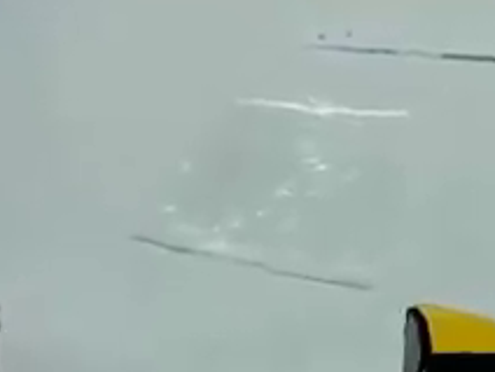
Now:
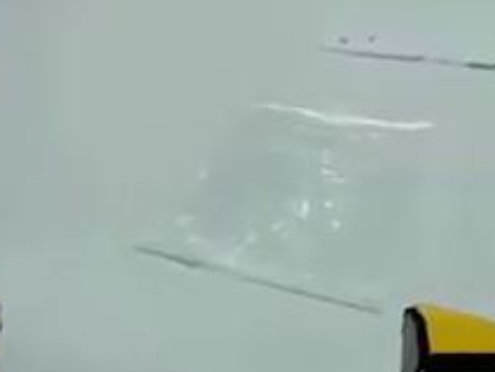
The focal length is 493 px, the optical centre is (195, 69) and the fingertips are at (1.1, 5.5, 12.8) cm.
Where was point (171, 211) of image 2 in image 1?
[160, 202]
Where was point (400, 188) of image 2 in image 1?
[384, 175]
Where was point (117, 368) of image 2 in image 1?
[114, 353]
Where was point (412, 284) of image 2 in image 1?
[398, 264]
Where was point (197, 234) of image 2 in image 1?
[186, 222]
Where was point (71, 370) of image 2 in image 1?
[68, 357]
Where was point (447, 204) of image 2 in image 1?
[430, 189]
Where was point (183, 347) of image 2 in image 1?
[177, 330]
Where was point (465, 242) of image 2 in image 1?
[449, 223]
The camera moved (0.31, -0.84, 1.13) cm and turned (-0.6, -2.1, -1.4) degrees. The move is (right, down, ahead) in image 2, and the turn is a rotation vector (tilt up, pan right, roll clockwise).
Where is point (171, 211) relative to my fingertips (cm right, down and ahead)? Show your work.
Match in image 1: (160, 202)
Lens distortion: too large to triangulate
Depth by eye ~ 35.9 cm
Right of the camera ~ -1.8 cm
Down from the camera ~ 10.7 cm
From the fingertips = (right, down, depth) - fingertips = (-1.8, 10.7, 35.9) - (1.1, 5.5, 12.8) = (-2.9, 5.2, 23.1) cm
Would closing now pinch that exact spot? no
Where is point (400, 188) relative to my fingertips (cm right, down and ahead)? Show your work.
Match in image 1: (384, 175)
Lens distortion: too large to triangulate
Depth by eye ~ 33.9 cm
Right of the camera ~ 15.3 cm
Down from the camera ~ 8.9 cm
From the fingertips = (right, down, depth) - fingertips = (15.3, 8.9, 33.9) - (1.1, 5.5, 12.8) = (14.2, 3.4, 21.1) cm
Would closing now pinch that exact spot? no
